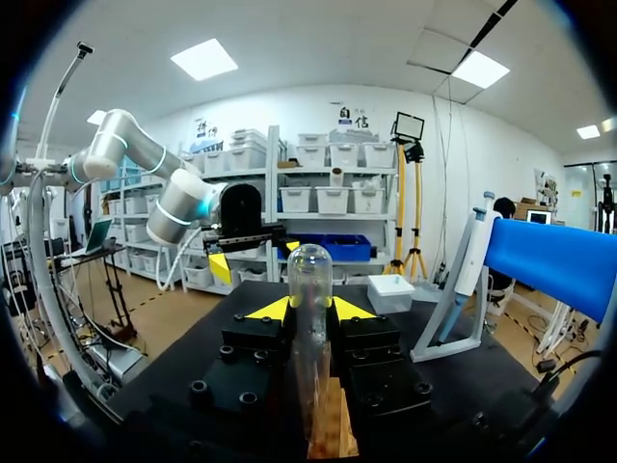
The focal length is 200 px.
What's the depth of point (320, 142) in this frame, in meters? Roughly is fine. approx. 1.88m
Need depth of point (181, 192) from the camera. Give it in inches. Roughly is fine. approx. 14in
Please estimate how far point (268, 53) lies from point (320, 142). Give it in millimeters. approx. 1180mm
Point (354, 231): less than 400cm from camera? yep
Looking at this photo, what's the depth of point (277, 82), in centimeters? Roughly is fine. approx. 214cm
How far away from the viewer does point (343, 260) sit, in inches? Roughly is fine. approx. 70in
